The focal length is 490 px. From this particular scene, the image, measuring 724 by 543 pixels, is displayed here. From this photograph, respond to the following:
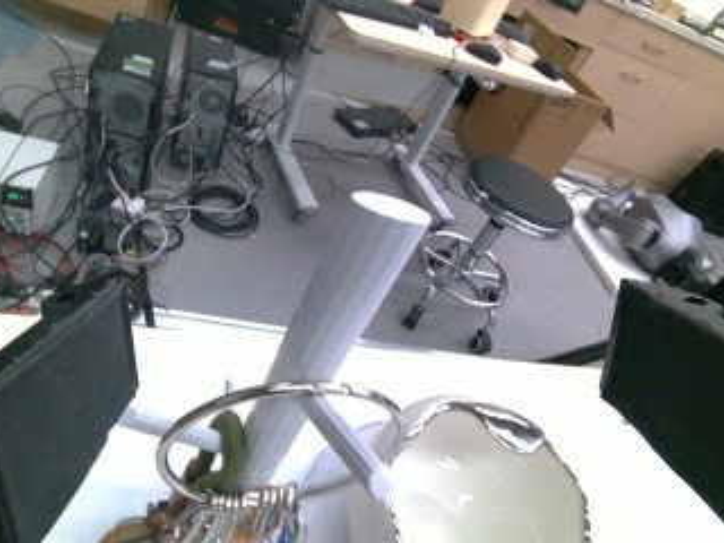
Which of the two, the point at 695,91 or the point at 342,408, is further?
the point at 695,91

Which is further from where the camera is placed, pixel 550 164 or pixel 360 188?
pixel 550 164

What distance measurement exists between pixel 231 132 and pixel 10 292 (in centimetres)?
104.7

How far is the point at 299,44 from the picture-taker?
2561 mm

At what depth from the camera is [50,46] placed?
5.954 feet

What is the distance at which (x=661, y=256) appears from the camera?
2.229 m

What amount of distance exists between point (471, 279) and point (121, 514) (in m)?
1.458

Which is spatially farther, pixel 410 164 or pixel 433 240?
pixel 410 164

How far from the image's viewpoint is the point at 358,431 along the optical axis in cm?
36.5

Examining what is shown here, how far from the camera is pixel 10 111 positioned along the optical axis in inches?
57.78

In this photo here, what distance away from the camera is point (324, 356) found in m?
0.142

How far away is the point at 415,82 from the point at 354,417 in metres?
1.718

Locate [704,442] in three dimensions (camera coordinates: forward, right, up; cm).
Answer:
(7.7, 5.1, -2.5)

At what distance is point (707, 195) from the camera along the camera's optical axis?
2.955 meters

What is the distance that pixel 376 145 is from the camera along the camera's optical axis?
7.409 ft

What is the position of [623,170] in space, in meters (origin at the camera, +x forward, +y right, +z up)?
(3.126, 1.582, 0.614)

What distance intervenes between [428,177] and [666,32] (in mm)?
1468

